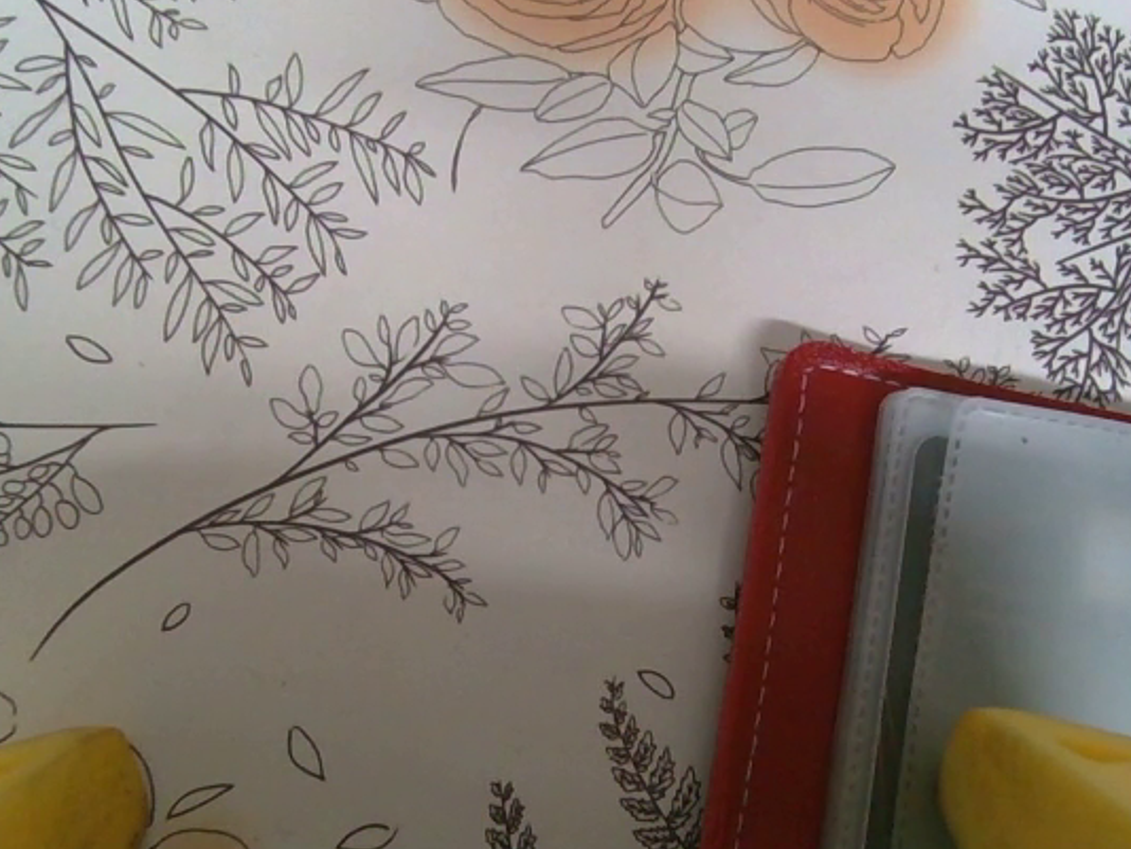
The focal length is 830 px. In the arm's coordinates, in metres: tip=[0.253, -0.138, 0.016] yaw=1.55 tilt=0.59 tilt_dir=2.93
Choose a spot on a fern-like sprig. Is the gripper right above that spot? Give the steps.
Fern-like sprig: pixel (663, 801)
Going straight down, the gripper lands at: (531, 745)
Offset right in the picture ≈ 0.016 m
Offset up in the picture ≈ -0.008 m
Picture right, in the arm's axes = (cos(yaw), sin(yaw)) = (cos(1.55), sin(1.55)) = (0.021, 1.000)
Picture up, in the arm's axes = (-sin(yaw), cos(yaw)) = (-1.000, 0.021)
Move = offset right × picture right + offset up × picture up = 0.016 × (0.021, 1.000) + (-0.008) × (-1.000, 0.021) = (0.008, 0.016) m
New position = tip + move = (0.253, -0.138) + (0.008, 0.016) = (0.261, -0.122) m
Length of the move = √(0.008² + 0.016²) = 0.018 m
Lined up (within 0.02 m)? 0.018 < 0.02, so yes
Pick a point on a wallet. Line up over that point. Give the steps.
Wallet: pixel (968, 547)
Going straight down, the gripper lands at: (531, 745)
Offset right in the picture ≈ 0.050 m
Offset up in the picture ≈ 0.023 m
Picture right, in the arm's axes = (cos(yaw), sin(yaw)) = (cos(1.55), sin(1.55)) = (0.021, 1.000)
Picture up, in the arm's axes = (-sin(yaw), cos(yaw)) = (-1.000, 0.021)
Move = offset right × picture right + offset up × picture up = 0.050 × (0.021, 1.000) + 0.023 × (-1.000, 0.021) = (-0.022, 0.050) m
New position = tip + move = (0.253, -0.138) + (-0.022, 0.050) = (0.231, -0.088) m
Length of the move = √((-0.022)² + 0.050²) = 0.055 m
Lined up to begin with (within 0.02 m)? 0.055 ≥ 0.02, so no
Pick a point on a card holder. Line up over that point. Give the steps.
Card holder: pixel (1057, 600)
Going straight down, the gripper lands at: (531, 745)
Offset right in the picture ≈ 0.062 m
Offset up in the picture ≈ 0.016 m
Picture right, in the arm's axes = (cos(yaw), sin(yaw)) = (cos(1.55), sin(1.55)) = (0.021, 1.000)
Picture up, in the arm's axes = (-sin(yaw), cos(yaw)) = (-1.000, 0.021)
Move = offset right × picture right + offset up × picture up = 0.062 × (0.021, 1.000) + 0.016 × (-1.000, 0.021) = (-0.015, 0.062) m
New position = tip + move = (0.253, -0.138) + (-0.015, 0.062) = (0.238, -0.076) m
Length of the move = √((-0.015)² + 0.062²) = 0.064 m
Lined up to begin with (within 0.02 m)? 0.064 ≥ 0.02, so no
